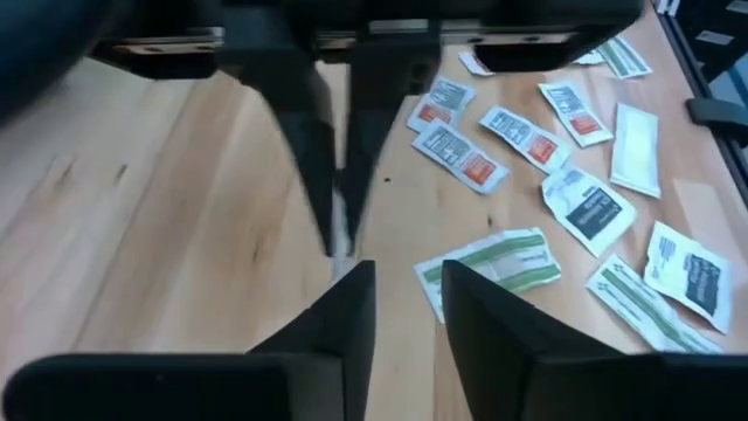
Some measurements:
With respect to the gripper tips, the lateral displacement of the orange label at pixel (479, 170) is 57 millimetres to the right.
For the arm to point straight at the white packet at pixel (546, 151), its up/down shift in the gripper's own frame is 6 millimetres up.
The forward offset of the white packet at pixel (546, 151) from the gripper's fingertips along the gripper's pointing direction is 170 millimetres.
From the hand's current position, the white packet at pixel (546, 151) is to the right.
Measured from the camera, the orange label at pixel (479, 170) is 250 millimetres away.
